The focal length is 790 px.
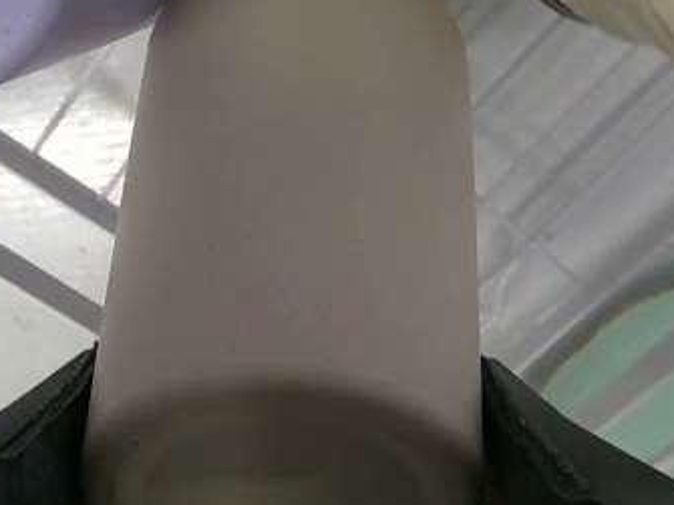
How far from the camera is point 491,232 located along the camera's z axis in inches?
13.22

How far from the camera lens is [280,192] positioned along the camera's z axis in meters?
0.120

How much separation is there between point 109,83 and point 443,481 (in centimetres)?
23.3

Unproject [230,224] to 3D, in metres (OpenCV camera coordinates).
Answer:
(-0.016, -0.004, 0.118)

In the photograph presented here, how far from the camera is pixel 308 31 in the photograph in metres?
0.143

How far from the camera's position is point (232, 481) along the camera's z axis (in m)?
0.113

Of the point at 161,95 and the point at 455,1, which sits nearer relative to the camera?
the point at 161,95

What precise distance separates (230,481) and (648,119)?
26.1 cm

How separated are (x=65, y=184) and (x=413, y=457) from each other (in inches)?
8.81

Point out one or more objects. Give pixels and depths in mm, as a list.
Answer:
- beige cup (292, 252): 114 mm

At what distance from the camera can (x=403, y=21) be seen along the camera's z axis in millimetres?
153

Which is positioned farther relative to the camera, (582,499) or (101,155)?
(101,155)

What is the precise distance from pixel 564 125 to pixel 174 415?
0.249 metres

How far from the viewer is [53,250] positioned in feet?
1.085

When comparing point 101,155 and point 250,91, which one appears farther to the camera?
point 101,155

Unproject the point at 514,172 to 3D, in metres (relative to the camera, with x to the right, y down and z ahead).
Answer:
(0.072, -0.033, 0.324)

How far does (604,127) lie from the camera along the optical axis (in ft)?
1.037

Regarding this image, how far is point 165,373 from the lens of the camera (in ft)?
0.348
